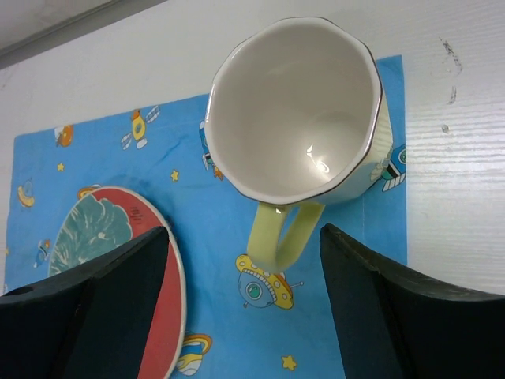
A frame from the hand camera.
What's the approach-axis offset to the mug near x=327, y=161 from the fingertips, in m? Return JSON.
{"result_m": 0.075}
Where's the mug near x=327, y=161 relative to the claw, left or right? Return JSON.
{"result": "right"}
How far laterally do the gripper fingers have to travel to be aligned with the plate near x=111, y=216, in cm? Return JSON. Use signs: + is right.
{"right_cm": -14.7}
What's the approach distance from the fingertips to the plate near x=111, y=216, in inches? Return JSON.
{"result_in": 4.5}
